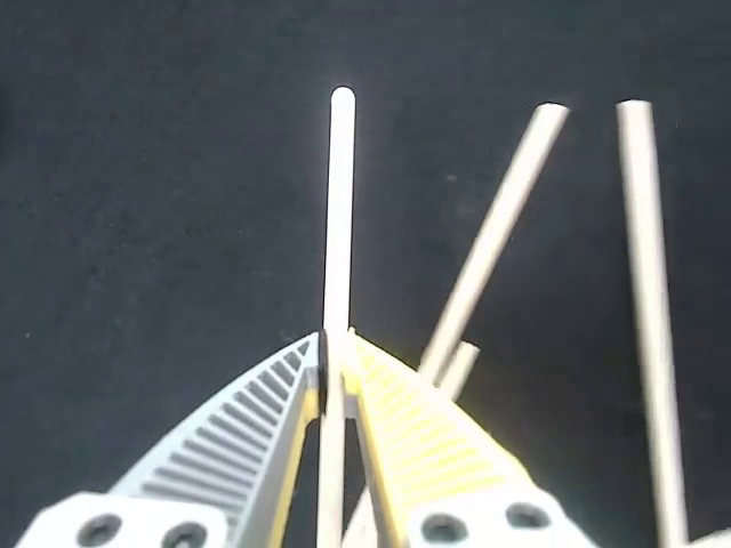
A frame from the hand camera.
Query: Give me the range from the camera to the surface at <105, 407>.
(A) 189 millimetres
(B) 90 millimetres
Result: A
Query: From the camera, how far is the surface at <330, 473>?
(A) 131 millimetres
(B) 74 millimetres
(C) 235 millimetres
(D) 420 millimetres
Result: A
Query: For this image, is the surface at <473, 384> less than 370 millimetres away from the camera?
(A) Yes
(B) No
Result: A
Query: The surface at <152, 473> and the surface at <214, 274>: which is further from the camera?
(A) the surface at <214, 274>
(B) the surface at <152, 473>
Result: A
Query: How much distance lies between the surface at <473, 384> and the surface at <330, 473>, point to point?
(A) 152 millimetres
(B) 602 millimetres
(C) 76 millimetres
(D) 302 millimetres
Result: C
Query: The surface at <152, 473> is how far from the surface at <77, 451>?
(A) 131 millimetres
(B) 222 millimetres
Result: A
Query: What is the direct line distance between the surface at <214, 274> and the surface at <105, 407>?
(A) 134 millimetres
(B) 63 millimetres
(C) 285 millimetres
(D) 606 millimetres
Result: B
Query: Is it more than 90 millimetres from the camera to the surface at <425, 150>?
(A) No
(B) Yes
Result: B
